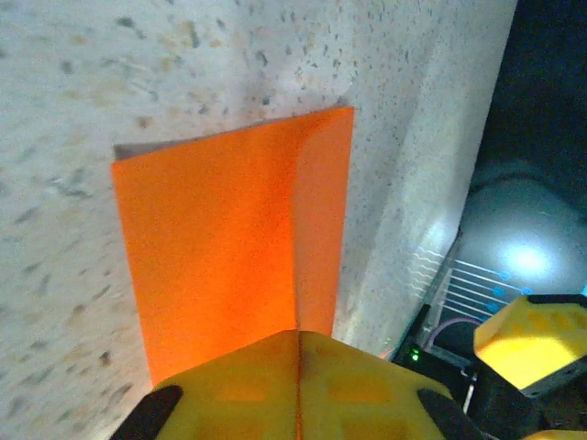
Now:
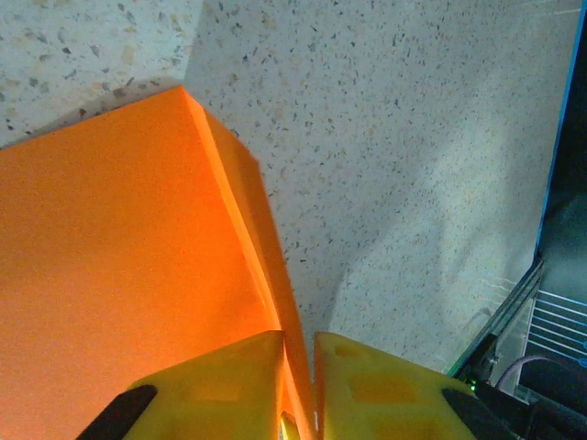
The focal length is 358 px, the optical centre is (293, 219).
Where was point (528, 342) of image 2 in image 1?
[444, 307]
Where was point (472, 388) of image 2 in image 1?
[415, 358]
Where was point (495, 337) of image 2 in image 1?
[429, 307]
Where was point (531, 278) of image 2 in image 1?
[453, 250]
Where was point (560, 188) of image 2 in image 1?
[482, 166]
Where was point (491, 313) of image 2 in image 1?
[426, 286]
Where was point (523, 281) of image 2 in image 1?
[448, 254]
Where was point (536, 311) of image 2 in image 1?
[452, 279]
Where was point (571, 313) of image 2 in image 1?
[480, 279]
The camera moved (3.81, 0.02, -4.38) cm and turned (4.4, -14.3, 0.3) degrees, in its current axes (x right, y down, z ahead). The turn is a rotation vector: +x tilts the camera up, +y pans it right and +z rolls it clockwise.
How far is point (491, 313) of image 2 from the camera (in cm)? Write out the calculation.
In image 1: (426, 286)
Lens distortion: small
Corrected for the turn = (426, 286) rotated by (-4.4, 14.3, -0.3) degrees = (545, 326)
Shift in x = 545 - 491 = 54 px
Pixels from centre = 545 - 293 = 252 px
Depth = (focal length * move right - pixels from centre * move ahead) / shift = (358 * 3.81 - 252 * (-4.38)) / 54 = (1363.98 - (-1103.76)) / 54 = 2467.74 / 54 = 45.7 cm
